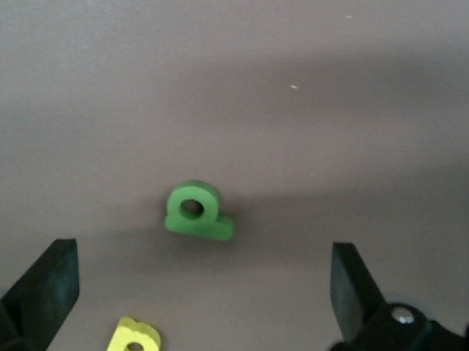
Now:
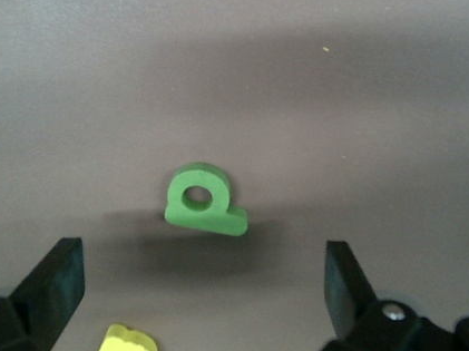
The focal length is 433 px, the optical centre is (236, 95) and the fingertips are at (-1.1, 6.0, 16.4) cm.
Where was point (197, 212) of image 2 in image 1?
[192, 220]
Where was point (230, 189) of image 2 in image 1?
[218, 202]
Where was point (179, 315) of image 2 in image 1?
[179, 309]
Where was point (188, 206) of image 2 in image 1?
[184, 216]
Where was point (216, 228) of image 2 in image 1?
[207, 234]
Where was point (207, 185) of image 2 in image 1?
[200, 199]
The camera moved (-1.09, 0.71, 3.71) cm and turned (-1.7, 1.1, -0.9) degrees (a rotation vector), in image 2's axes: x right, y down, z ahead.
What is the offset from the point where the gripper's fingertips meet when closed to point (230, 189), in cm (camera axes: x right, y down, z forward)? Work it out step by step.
In image 1: (218, 202)
Lens distortion: small
With the camera's turn undone = (218, 202) rotated by (1.7, -1.1, 0.9) degrees = (208, 188)
Disparity in x = 208 − 230 = -22 px
Pixels from centre = 208 − 236 = -28 px
Depth = (focal length × move right − pixels from centre × move ahead) ÷ disparity = (433 × (-1.09) − (-28) × 3.71) ÷ (-22) = (-471.97 − (-103.88)) ÷ (-22) = -368.09 ÷ (-22) = 16.7 cm
Right of the camera = (x − centre x) × depth ÷ focal length = (230 − 236) × 16.7 ÷ 433 = -0.2 cm
Down from the camera = (y − centre y) × depth ÷ focal length = (189 − 95) × 16.7 ÷ 433 = 3.6 cm
Offset = (right, down, depth) − fingertips = (-0.2, 3.6, 16.7) − (-1.1, 6.0, 16.4) = (0.9, -2.4, 0.3) cm
Would the fingertips close on that exact spot? no
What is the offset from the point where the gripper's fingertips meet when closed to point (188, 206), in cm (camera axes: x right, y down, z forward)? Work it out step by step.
In image 1: (184, 216)
Lens distortion: small
With the camera's turn undone = (184, 216) rotated by (1.7, -1.1, 0.9) degrees = (174, 202)
Disparity in x = 174 − 188 = -14 px
Pixels from centre = 174 − 236 = -62 px
Depth = (focal length × move right − pixels from centre × move ahead) ÷ disparity = (433 × (-1.09) − (-62) × 3.71) ÷ (-14) = (-471.97 − (-230.02)) ÷ (-14) = -241.95 ÷ (-14) = 17.3 cm
Right of the camera = (x − centre x) × depth ÷ focal length = (188 − 236) × 17.3 ÷ 433 = -1.9 cm
Down from the camera = (y − centre y) × depth ÷ focal length = (206 − 95) × 17.3 ÷ 433 = 4.4 cm
Offset = (right, down, depth) − fingertips = (-1.9, 4.4, 17.3) − (-1.1, 6.0, 16.4) = (-0.8, -1.6, 0.9) cm
Would the fingertips close on that exact spot? maybe
